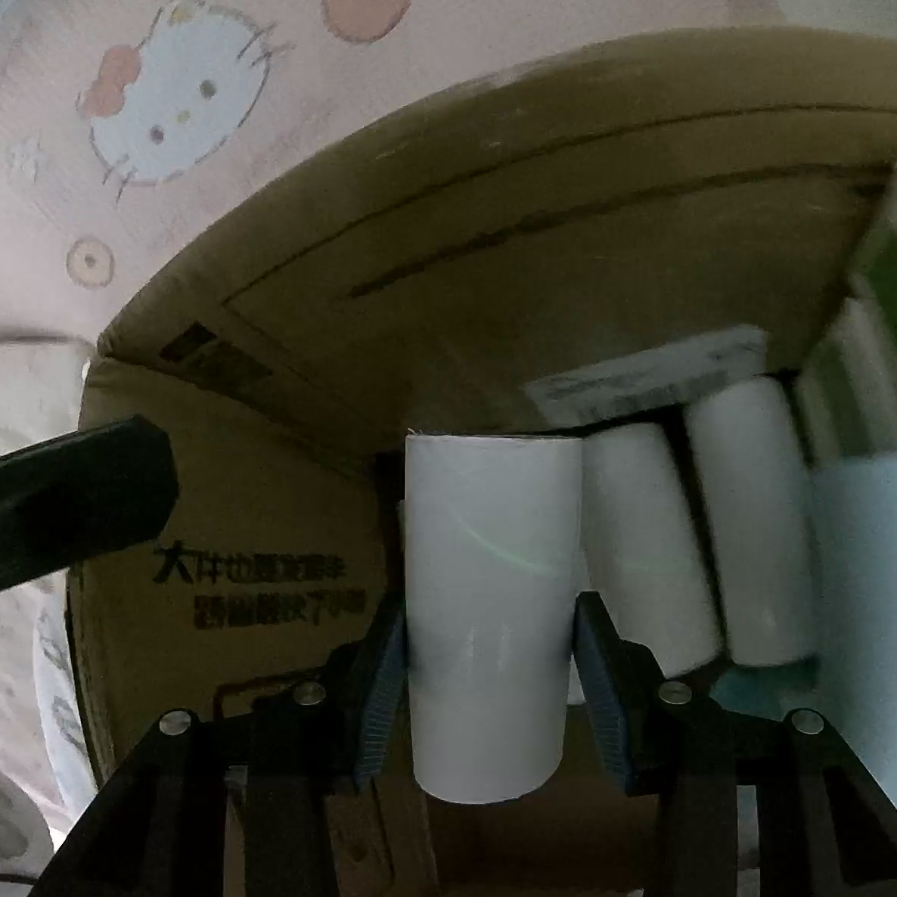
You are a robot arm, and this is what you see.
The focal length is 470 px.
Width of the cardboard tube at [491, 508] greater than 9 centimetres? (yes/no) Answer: No
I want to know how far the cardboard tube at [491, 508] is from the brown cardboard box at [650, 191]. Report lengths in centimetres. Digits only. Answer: 7.4
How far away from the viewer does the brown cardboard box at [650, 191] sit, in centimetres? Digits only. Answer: 7.5
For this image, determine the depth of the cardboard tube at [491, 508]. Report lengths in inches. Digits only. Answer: 3.8
